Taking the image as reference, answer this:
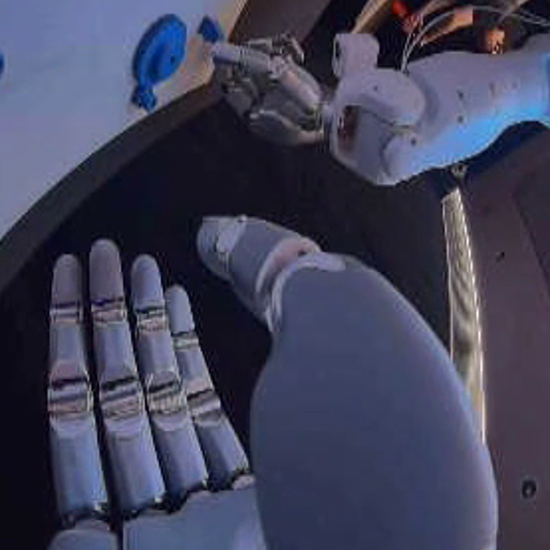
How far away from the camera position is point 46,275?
0.218 metres

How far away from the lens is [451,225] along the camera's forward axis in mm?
2543

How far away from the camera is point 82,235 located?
257mm

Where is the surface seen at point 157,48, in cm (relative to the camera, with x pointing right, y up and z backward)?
(-9.7, 16.3, -19.3)

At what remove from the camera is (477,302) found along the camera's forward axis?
186.7 cm

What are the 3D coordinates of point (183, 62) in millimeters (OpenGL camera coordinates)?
(-100, 201, -268)

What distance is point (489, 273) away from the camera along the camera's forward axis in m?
1.867

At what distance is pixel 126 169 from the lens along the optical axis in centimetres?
30.8

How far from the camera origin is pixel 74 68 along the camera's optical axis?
0.135 metres

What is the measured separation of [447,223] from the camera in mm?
2620

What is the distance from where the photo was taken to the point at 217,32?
26.6 centimetres

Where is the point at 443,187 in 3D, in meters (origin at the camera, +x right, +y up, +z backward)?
(1.926, 0.861, -2.712)
